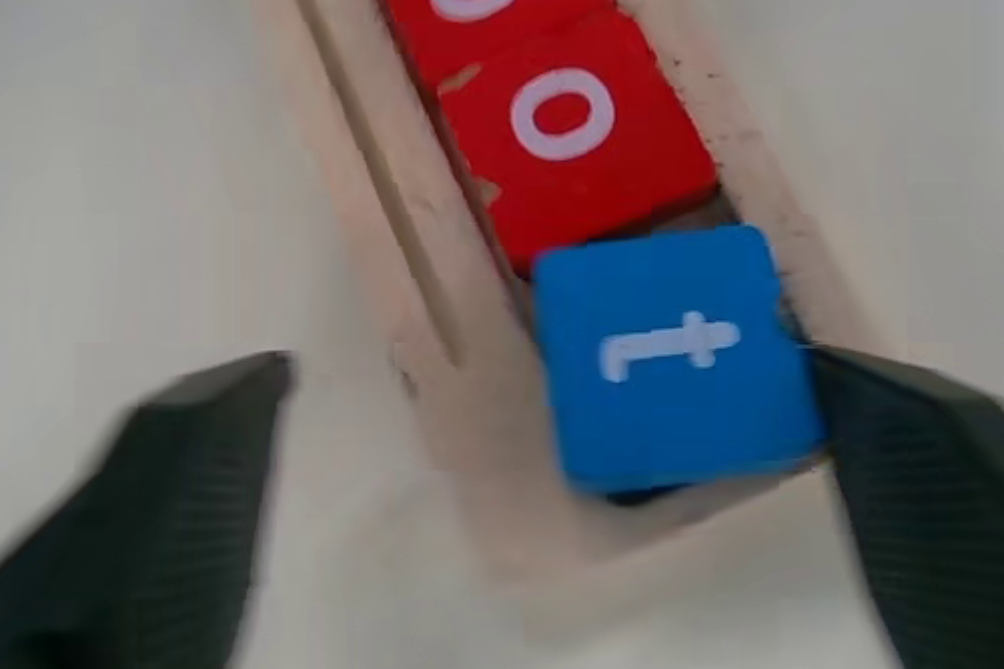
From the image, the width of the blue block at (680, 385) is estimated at 0.030 metres.
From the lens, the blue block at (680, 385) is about 0.094 metres away.
